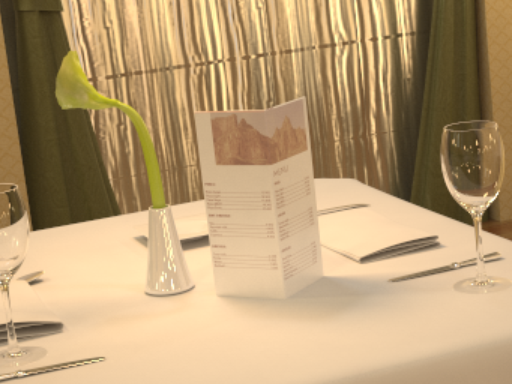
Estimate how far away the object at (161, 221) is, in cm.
197.6
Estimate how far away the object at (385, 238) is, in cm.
219.5
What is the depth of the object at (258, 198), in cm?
191.4
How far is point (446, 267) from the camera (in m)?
1.962
